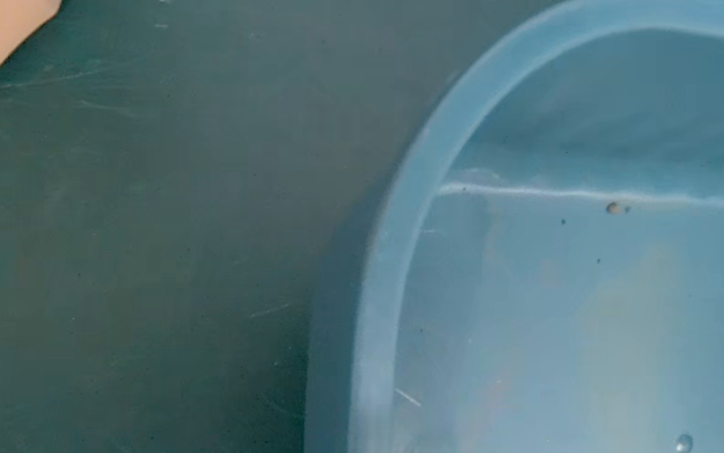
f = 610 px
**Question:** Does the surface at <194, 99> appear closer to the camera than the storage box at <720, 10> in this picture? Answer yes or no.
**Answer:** no

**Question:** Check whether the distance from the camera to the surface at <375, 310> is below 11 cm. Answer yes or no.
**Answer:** yes

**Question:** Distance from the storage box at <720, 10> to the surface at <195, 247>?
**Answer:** roughly 13.8 cm

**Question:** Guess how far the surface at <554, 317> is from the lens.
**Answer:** roughly 18.5 cm

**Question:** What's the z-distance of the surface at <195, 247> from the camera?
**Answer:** roughly 17.8 cm

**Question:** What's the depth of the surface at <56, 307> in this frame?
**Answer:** roughly 16.7 cm

